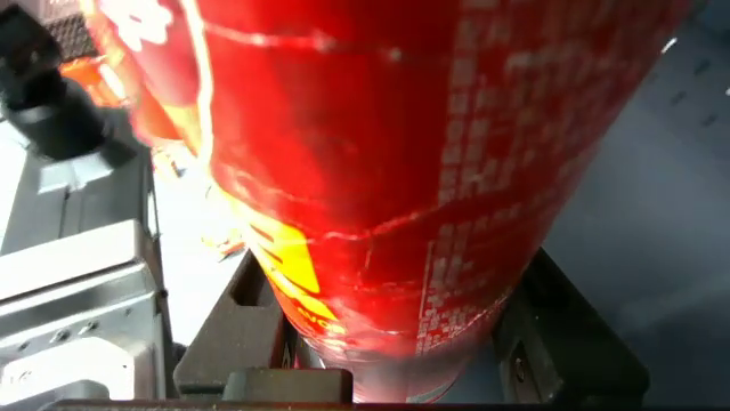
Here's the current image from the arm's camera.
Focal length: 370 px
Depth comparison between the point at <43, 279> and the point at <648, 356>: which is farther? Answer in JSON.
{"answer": "point at <43, 279>"}
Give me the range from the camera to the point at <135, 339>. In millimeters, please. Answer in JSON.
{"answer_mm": 340}
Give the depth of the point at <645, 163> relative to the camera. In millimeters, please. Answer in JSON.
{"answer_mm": 269}
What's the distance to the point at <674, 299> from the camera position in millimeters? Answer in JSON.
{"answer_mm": 212}
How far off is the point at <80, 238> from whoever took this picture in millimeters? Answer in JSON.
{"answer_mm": 378}
